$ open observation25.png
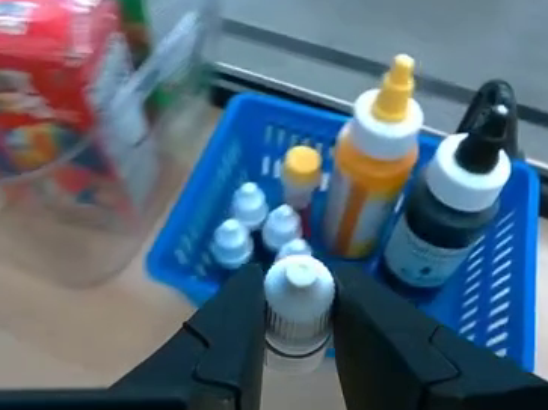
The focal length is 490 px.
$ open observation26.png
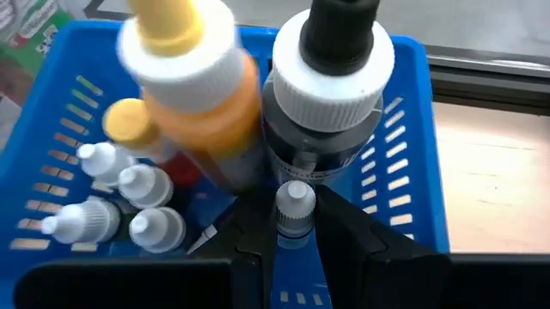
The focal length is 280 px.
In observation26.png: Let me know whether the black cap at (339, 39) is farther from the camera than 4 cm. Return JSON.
{"value": true}

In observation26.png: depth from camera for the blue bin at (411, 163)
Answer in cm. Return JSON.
{"value_cm": 11.0}

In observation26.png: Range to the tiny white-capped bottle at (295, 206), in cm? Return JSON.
{"value_cm": 9.2}

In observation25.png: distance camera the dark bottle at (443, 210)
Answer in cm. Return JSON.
{"value_cm": 19.9}

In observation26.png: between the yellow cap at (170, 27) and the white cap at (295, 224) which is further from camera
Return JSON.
{"value": "white cap"}

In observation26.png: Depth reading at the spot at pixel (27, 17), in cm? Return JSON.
{"value_cm": 13.8}

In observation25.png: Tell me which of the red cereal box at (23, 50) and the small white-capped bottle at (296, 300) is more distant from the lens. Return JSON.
{"value": "red cereal box"}

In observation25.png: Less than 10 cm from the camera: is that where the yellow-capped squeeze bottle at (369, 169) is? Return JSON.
{"value": false}

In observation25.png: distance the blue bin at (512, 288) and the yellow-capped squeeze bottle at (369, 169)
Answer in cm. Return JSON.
{"value_cm": 8.1}

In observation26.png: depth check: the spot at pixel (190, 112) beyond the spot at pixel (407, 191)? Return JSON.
{"value": false}

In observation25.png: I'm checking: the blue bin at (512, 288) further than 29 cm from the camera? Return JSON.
{"value": false}

